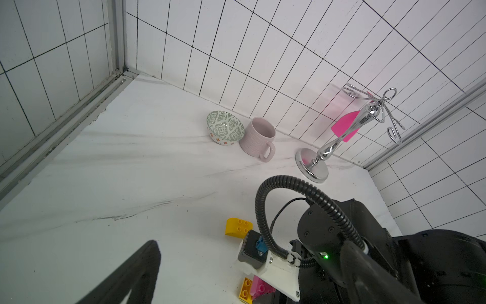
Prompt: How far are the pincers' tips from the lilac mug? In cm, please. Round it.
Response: Approximately 42 cm

